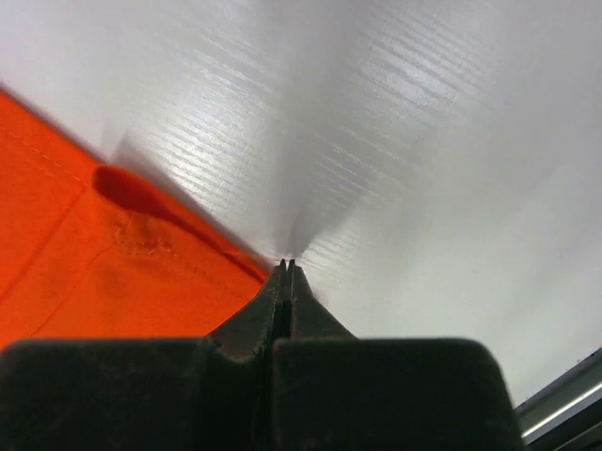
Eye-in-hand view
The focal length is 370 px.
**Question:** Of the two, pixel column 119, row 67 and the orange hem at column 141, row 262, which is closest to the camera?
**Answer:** pixel column 119, row 67

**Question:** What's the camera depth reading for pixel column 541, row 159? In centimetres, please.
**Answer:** 13.6 cm

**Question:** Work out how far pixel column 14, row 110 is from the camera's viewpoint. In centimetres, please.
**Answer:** 12.5 cm

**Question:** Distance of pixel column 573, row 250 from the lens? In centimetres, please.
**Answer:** 15.6 cm

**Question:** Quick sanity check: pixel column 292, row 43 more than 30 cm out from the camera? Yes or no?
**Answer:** no

